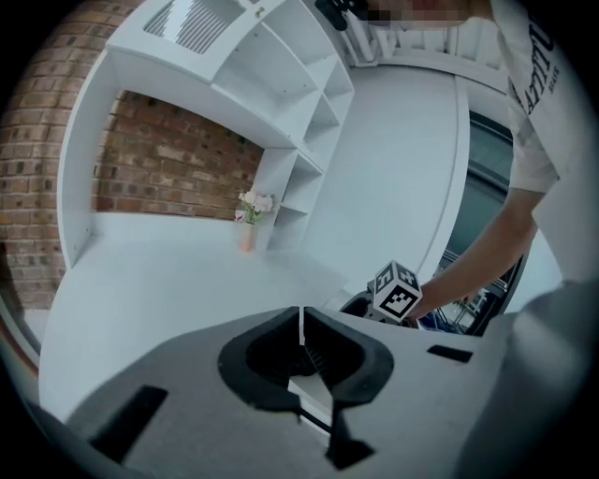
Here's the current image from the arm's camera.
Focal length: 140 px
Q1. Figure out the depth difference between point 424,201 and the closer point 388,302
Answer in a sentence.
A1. Along the depth axis, point 424,201 lies beyond point 388,302 by 53.3 centimeters.

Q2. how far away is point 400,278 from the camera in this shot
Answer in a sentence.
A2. In this image, the depth of point 400,278 is roughly 19.7 centimeters.

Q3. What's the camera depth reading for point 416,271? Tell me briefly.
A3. From the lens, point 416,271 is about 76.4 centimeters away.

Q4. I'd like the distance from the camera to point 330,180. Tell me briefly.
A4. The z-distance from the camera to point 330,180 is 110.4 centimeters.

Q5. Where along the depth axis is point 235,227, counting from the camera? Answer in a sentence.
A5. Relative to the camera, point 235,227 sits at a depth of 67.7 centimeters.

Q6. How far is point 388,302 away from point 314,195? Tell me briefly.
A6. The distance separating point 388,302 and point 314,195 is roughly 71.2 centimeters.

